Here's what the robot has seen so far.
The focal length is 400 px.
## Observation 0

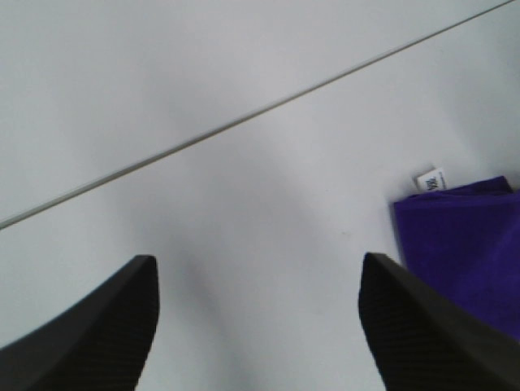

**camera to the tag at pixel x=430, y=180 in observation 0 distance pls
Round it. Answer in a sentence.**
The distance from the camera to the tag at pixel x=430, y=180 in observation 0 is 0.36 metres.

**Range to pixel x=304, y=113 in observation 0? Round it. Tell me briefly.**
The scene depth at pixel x=304, y=113 in observation 0 is 0.38 metres.

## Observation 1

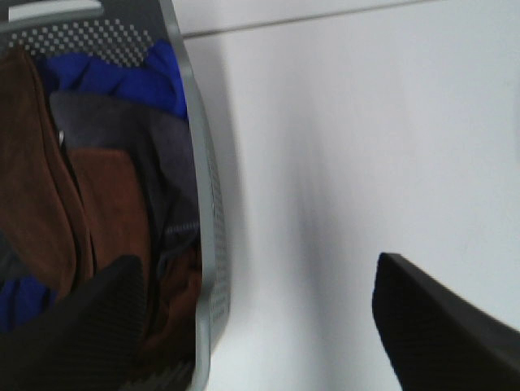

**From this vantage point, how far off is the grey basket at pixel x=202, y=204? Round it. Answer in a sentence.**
The camera sees the grey basket at pixel x=202, y=204 at a depth of 0.31 metres.

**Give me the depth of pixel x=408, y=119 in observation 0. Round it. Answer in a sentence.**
Looking through the camera, pixel x=408, y=119 in observation 0 is about 0.38 metres away.

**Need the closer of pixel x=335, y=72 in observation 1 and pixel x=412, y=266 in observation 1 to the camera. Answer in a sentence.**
Of pixel x=335, y=72 in observation 1 and pixel x=412, y=266 in observation 1, the shallower in depth is pixel x=412, y=266 in observation 1.

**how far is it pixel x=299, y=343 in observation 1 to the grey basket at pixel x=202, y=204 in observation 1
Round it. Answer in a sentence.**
Taking depth into account, pixel x=299, y=343 in observation 1 and the grey basket at pixel x=202, y=204 in observation 1 are 0.22 metres apart.

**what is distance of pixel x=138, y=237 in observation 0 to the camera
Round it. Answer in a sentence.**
The distance from the camera to pixel x=138, y=237 in observation 0 is 0.33 metres.

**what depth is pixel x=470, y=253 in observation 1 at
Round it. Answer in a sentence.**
The z-distance from the camera to pixel x=470, y=253 in observation 1 is 0.45 metres.

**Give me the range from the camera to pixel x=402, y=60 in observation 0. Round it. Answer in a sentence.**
Seen from the camera, pixel x=402, y=60 in observation 0 lies at a depth of 0.40 metres.

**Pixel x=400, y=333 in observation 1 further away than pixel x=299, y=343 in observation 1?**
Nope.

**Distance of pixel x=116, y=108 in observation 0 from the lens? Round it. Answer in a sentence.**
The camera is separated from pixel x=116, y=108 in observation 0 by 0.37 metres.

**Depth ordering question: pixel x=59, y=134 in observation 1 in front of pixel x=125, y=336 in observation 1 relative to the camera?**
Nope.

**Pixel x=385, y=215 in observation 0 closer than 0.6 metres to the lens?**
Yep.

